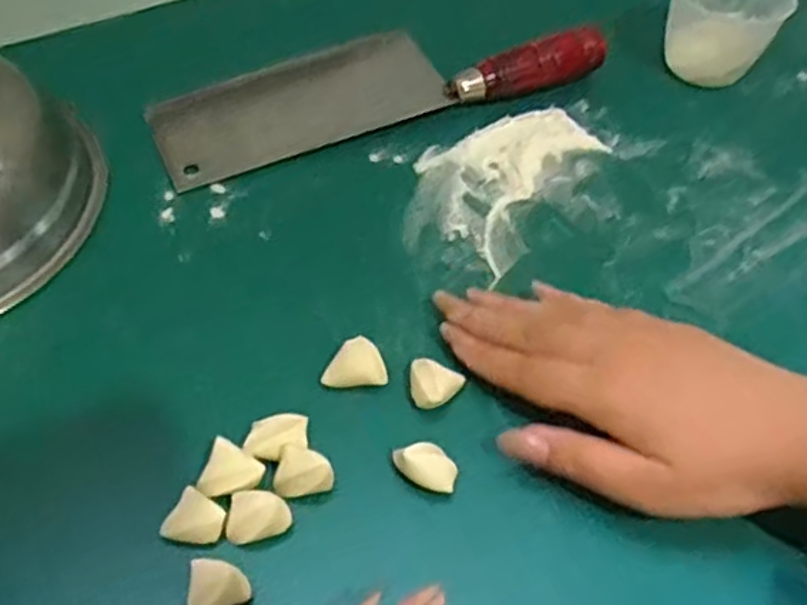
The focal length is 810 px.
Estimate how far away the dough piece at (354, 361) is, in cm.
38.7
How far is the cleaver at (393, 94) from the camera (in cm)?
50.1
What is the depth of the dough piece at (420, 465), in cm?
35.6
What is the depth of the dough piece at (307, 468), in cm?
35.1
